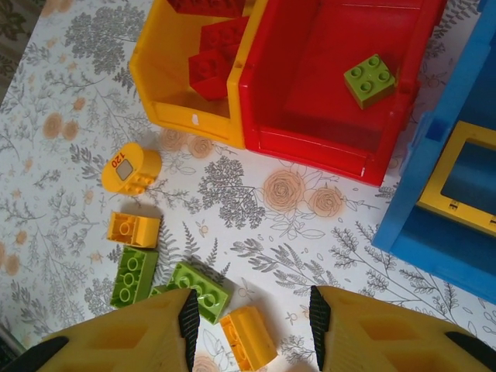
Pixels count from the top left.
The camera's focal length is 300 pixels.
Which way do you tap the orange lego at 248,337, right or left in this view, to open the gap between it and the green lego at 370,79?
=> Left.
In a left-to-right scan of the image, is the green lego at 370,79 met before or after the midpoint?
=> After.
